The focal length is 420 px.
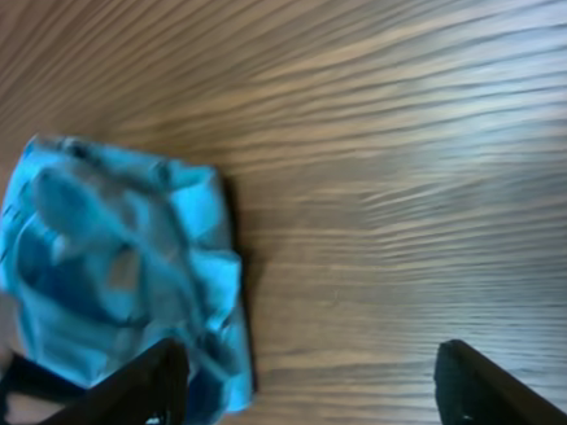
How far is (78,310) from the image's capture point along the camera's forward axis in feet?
0.856

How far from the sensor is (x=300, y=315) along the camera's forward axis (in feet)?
0.839

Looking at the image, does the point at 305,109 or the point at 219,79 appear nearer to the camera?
the point at 305,109

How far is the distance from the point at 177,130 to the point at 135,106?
4.3cm

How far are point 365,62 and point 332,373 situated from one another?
0.581 feet

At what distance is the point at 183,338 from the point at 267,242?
0.076m

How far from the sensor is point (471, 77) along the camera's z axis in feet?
0.563

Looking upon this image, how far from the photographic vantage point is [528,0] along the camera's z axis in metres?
0.154

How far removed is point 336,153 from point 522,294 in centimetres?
10.9

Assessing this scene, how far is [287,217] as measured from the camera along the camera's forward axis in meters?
0.244

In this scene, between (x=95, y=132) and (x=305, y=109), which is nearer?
(x=305, y=109)

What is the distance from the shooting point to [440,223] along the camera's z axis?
0.636ft

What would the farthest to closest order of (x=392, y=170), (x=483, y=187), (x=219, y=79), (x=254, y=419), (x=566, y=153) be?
(x=254, y=419) > (x=219, y=79) > (x=392, y=170) > (x=483, y=187) > (x=566, y=153)

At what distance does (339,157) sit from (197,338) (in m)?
0.139

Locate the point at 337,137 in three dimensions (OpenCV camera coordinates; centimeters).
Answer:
(2.8, -3.8, 21.4)

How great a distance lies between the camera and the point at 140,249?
254 mm

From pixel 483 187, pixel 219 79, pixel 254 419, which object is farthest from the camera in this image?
pixel 254 419

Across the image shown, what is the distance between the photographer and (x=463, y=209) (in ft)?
0.610

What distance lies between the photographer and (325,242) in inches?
9.19

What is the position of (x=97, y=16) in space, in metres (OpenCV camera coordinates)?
(-0.129, -0.137, 0.298)

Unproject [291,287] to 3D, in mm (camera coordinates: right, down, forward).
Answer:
(5, 45, 254)

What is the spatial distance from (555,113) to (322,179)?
111 millimetres
